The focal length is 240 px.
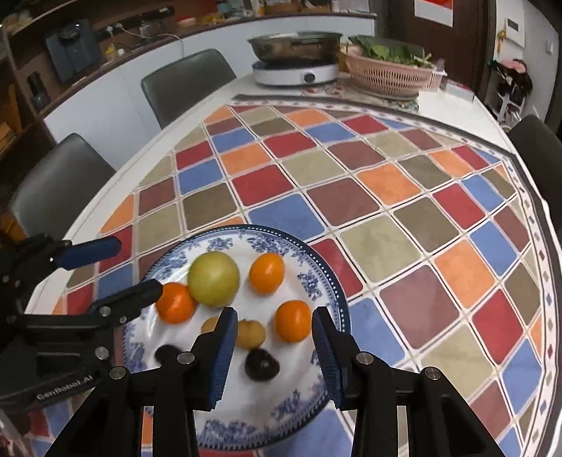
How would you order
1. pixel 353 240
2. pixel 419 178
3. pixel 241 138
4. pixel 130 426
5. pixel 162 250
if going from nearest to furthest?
pixel 130 426, pixel 353 240, pixel 162 250, pixel 419 178, pixel 241 138

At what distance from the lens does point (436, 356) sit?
0.154 meters

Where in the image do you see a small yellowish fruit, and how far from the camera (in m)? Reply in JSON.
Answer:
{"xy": [250, 333], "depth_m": 0.170}

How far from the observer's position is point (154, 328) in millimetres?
195

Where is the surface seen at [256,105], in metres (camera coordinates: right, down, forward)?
(-0.055, -0.287, 0.498)

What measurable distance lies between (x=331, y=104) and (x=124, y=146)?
0.879 meters

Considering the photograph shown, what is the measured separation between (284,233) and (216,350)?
0.551 ft

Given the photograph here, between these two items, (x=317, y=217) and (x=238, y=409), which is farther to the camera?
(x=317, y=217)

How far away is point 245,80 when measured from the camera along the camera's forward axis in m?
0.666

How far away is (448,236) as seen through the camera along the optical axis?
0.229 metres

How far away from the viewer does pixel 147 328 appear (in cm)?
19.4

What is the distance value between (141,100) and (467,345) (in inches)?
49.49

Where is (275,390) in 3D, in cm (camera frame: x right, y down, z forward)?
(-0.4, 12.6, 15.5)

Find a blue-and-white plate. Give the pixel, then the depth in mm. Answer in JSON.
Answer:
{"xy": [327, 279], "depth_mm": 202}

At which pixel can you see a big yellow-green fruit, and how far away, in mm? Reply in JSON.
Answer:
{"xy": [213, 278], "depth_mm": 186}

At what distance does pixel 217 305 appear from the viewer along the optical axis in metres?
0.191

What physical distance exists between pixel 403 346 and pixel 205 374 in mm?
175

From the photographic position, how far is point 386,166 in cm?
31.2

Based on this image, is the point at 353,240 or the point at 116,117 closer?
the point at 353,240

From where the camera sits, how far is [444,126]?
39.2 cm
